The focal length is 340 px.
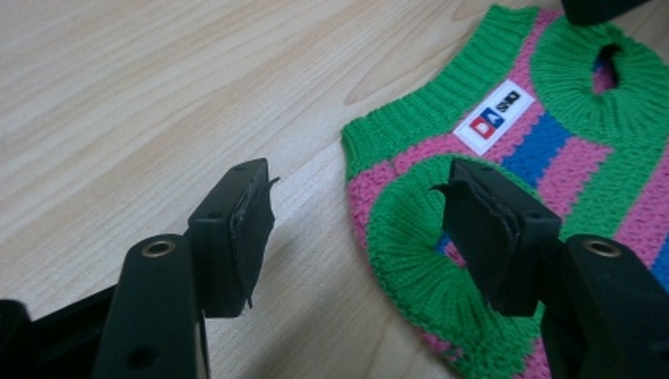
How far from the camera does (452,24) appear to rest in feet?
0.560

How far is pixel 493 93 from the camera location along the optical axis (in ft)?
0.466

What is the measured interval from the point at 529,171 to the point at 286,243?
9.4 cm

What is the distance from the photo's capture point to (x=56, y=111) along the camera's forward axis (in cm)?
13.3

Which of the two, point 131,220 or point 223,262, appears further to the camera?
point 131,220

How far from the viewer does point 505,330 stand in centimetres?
9.5

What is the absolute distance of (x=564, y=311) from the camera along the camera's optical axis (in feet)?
0.209

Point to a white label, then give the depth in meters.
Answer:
[493, 119], 0.137 meters

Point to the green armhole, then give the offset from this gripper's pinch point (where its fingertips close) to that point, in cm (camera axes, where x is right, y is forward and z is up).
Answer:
(411,237), offset (1.6, 0.1, -0.9)

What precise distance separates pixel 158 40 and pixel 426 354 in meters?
0.165

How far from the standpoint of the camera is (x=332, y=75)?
0.150 meters

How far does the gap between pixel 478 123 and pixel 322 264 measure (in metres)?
0.083

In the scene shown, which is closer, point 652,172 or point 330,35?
point 652,172

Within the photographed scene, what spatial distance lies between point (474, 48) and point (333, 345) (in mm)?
136

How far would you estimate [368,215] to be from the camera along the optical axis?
0.119 m

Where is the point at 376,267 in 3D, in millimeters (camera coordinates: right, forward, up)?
(14, 112, -25)

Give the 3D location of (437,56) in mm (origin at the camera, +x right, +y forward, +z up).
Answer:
(48, 160, 63)

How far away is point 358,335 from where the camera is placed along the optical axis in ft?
0.351
